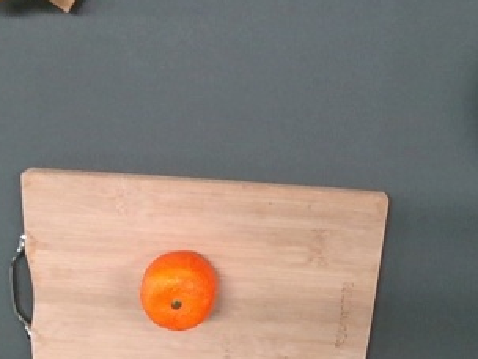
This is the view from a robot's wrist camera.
If a slot were just wide enough for the wooden cutting board at column 279, row 351 to pass through, could the orange at column 181, row 277 pass through it too?
Yes
If a short strip of tape had to go all the way around its width, which is it more likely to reach around, the orange at column 181, row 277 or the wooden cutting board at column 279, row 351?
The orange
